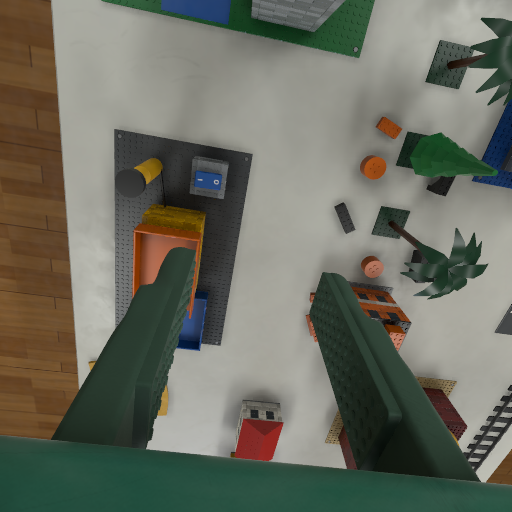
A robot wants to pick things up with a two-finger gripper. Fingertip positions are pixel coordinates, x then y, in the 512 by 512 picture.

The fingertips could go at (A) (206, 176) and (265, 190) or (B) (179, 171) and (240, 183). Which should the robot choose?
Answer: B

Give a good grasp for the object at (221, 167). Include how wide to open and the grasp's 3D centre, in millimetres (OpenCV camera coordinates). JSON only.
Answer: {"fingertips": [[185, 172], [234, 180]], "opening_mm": 70, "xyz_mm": [-65, -114, 459]}

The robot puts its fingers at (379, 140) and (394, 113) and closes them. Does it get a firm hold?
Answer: Yes

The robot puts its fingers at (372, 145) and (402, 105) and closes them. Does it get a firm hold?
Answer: Yes

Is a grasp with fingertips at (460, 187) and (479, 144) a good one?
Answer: Yes

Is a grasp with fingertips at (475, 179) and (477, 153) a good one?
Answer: Yes

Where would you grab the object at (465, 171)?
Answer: [[461, 184], [478, 148]]

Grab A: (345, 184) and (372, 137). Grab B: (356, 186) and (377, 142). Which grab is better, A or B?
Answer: B

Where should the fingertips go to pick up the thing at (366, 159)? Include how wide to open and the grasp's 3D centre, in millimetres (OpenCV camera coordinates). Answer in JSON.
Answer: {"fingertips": [[365, 150], [377, 181]], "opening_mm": 51, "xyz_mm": [169, -131, 468]}

